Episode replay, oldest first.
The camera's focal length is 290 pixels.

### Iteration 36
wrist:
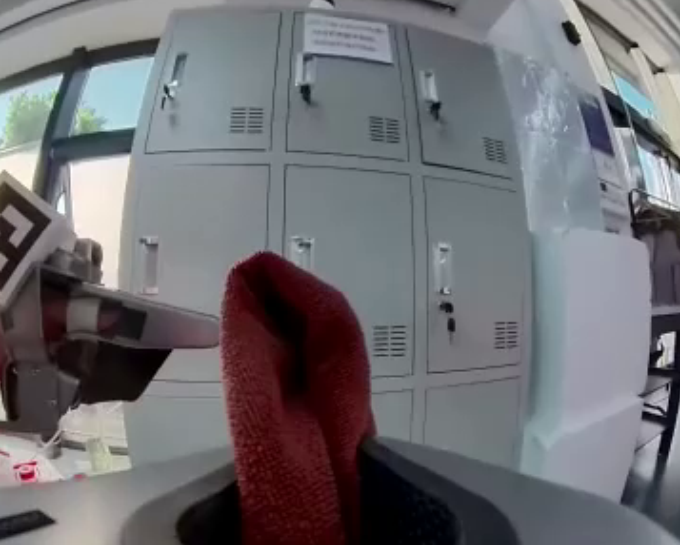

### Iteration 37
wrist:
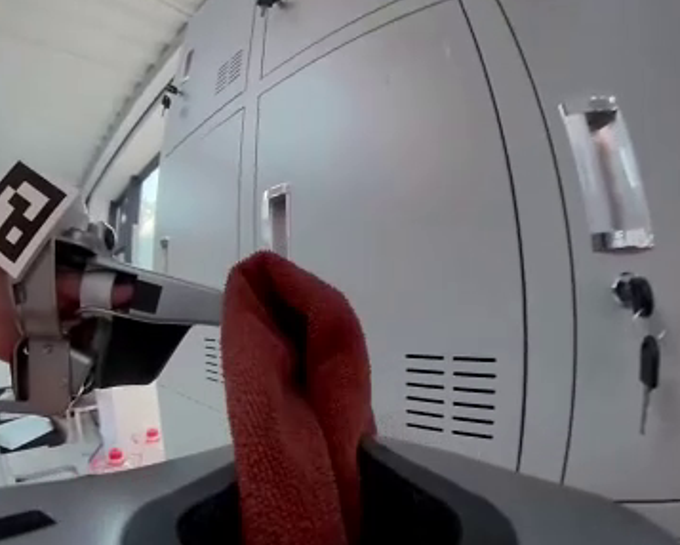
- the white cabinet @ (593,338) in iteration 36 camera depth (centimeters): 60.2
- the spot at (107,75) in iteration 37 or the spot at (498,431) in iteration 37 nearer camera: spot at (498,431) in iteration 37
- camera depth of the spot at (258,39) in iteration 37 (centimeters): 37.0
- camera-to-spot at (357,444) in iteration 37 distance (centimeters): 8.8
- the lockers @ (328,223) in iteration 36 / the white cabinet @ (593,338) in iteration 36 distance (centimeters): 72.7
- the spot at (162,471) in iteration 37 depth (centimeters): 6.1
